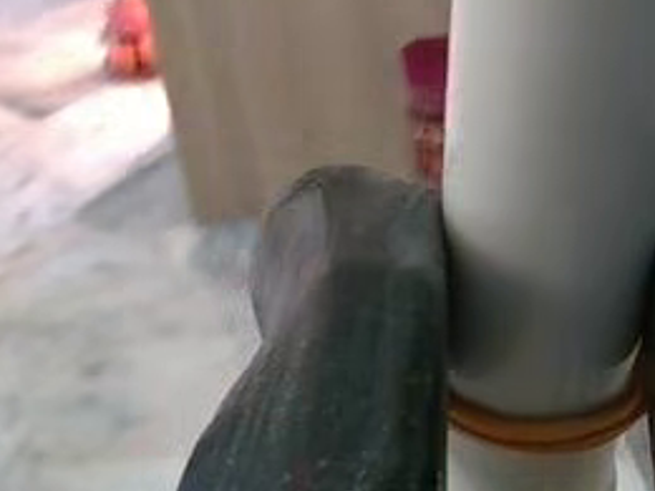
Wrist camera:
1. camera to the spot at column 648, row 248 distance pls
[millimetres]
87 millimetres
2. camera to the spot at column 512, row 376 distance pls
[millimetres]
91 millimetres
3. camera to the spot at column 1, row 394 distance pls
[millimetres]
1326 millimetres
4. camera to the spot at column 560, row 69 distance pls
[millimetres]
74 millimetres
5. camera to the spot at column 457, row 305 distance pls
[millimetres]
89 millimetres
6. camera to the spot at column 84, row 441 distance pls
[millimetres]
1236 millimetres
